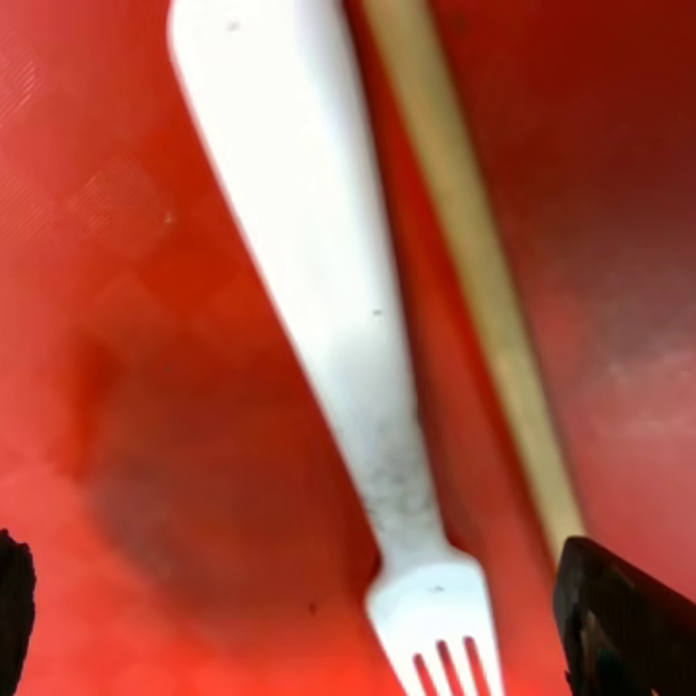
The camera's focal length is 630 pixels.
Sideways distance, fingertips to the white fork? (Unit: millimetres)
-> left: 3 mm
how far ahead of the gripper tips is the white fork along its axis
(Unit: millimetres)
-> 15 mm
